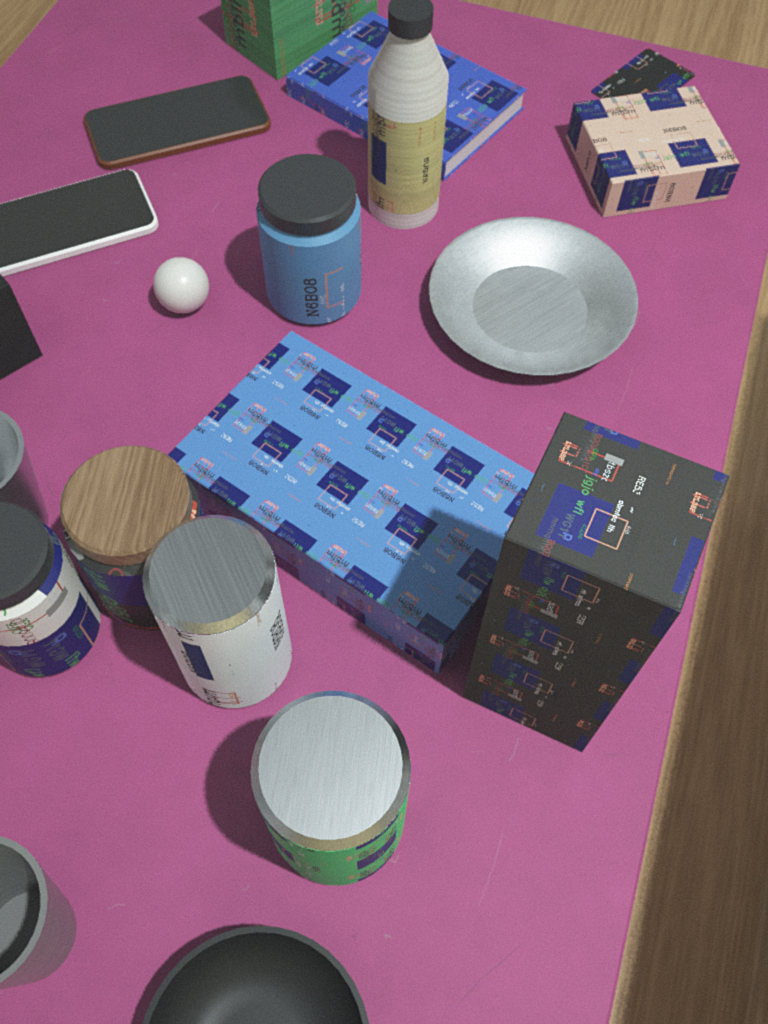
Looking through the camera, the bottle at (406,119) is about twenty-six inches away.
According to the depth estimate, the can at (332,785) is seventeen inches from the camera.
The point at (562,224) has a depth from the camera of twenty-nine inches.
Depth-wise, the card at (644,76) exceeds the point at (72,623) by twelve inches.
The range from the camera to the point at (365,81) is thirty-two inches.
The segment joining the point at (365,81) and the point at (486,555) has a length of nineteen inches.
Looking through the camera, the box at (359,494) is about twenty-three inches away.
